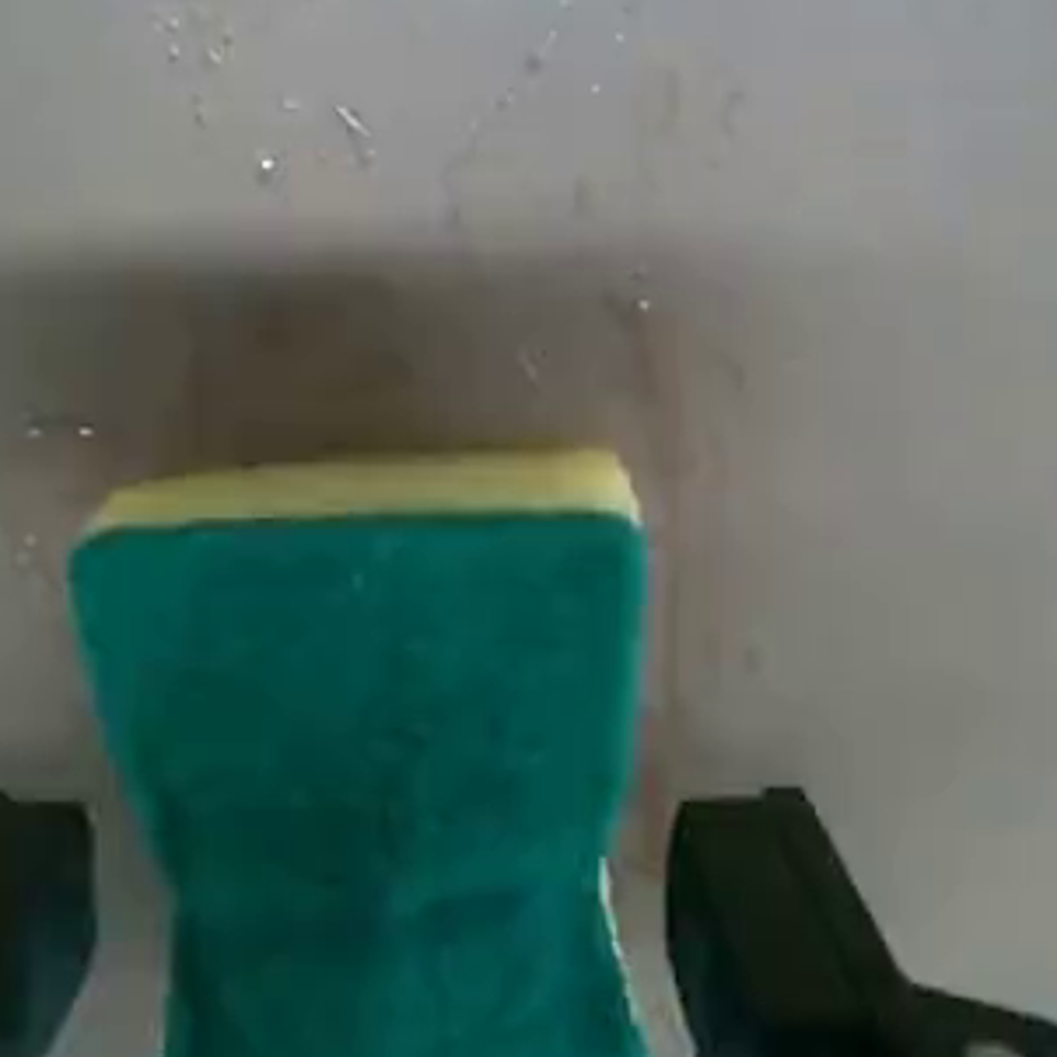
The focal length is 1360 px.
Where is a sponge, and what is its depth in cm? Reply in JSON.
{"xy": [369, 663], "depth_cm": 14.9}
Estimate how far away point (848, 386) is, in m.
0.18
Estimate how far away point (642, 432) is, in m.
0.18
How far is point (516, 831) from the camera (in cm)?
15.6
